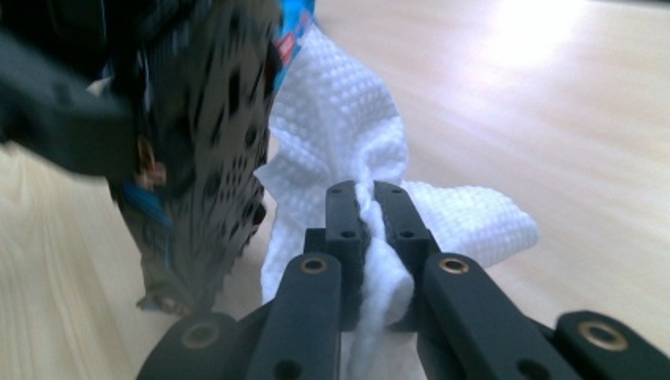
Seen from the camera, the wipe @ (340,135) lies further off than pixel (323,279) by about 1.6 inches.
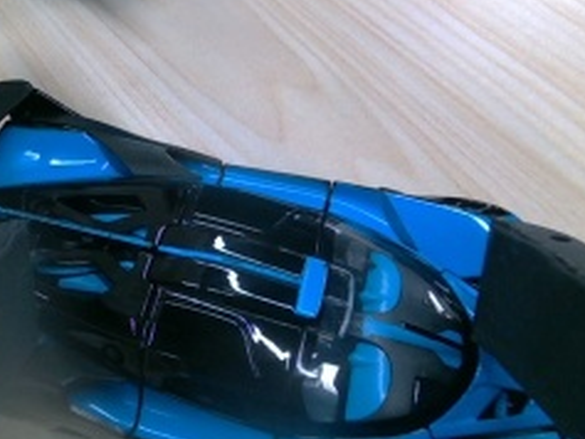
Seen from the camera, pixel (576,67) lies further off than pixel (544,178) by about 1.0 inches.
